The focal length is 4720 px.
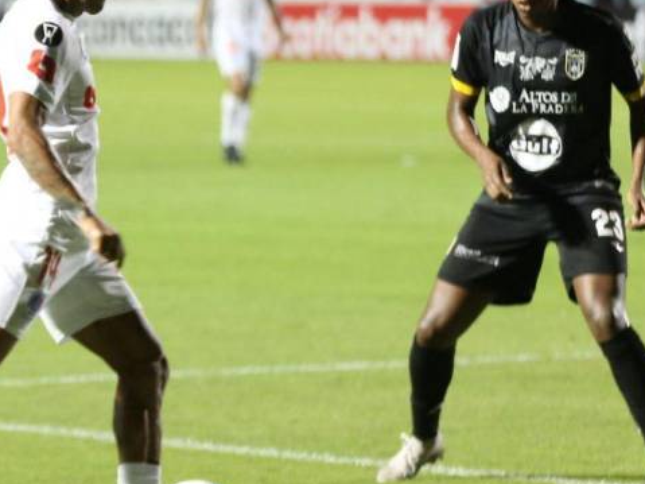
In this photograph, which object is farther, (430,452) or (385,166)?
(385,166)

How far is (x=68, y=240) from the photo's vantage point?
1460 centimetres

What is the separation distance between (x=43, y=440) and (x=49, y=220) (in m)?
5.00

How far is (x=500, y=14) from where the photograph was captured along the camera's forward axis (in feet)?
57.4

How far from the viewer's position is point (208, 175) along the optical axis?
144ft

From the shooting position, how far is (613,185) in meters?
17.4

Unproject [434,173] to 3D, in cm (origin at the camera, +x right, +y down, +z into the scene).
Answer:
(105, -64, 4429)

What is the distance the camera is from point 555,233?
17.2 metres

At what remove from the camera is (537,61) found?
17.1 meters

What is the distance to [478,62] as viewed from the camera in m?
17.5

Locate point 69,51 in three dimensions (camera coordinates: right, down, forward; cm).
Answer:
(-77, -58, 1439)

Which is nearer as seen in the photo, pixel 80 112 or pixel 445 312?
pixel 80 112

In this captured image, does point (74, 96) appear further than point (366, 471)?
No

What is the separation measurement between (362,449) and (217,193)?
21.9 m

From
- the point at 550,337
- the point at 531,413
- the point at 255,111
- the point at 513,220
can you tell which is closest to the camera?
the point at 513,220

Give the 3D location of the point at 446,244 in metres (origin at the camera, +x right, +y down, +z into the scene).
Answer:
(0.87, 0.02, 33.29)

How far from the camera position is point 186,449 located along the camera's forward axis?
62.2 feet

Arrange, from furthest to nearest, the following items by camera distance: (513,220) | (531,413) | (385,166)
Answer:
(385,166) > (531,413) > (513,220)

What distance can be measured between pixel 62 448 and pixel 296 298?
29.6 ft

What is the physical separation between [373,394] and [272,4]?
91.6 ft

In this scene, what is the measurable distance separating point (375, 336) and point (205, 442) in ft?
19.5

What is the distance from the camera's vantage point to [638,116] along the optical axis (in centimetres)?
1740

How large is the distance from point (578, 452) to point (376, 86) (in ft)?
170
